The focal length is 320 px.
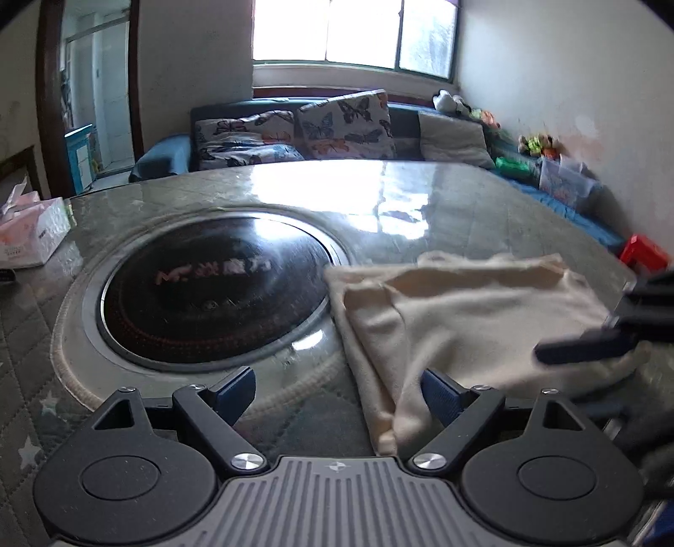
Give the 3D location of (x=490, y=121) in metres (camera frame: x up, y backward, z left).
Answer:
(1.475, -2.116, -1.275)

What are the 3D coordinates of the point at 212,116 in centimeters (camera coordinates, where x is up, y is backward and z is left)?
(112.3, -160.0, 78.6)

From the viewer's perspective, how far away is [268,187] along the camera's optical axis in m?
0.44

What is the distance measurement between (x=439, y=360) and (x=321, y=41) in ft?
9.87

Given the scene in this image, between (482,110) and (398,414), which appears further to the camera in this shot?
(482,110)

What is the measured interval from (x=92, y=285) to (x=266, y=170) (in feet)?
1.19

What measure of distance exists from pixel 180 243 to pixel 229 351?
6.94 inches

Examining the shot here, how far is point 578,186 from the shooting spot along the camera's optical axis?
4.804 feet

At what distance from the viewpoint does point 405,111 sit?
6.347 ft

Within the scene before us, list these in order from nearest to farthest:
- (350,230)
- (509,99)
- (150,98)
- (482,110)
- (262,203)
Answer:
(350,230), (262,203), (150,98), (509,99), (482,110)

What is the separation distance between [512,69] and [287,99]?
6.341 feet

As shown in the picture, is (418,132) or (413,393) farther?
(418,132)

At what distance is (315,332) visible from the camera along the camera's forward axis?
22.7cm

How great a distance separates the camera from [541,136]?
5.716 ft

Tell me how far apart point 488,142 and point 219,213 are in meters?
2.55

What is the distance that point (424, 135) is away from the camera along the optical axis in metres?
2.01

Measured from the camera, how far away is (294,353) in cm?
21.0

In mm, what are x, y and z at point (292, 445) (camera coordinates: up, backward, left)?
(-80, -154, 25)

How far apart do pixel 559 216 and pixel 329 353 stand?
0.56 meters

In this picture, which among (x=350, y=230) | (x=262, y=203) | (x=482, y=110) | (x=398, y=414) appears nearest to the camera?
(x=398, y=414)

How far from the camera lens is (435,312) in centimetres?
21.0

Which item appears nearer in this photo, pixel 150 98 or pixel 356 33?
pixel 150 98

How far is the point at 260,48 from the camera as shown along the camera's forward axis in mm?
2002
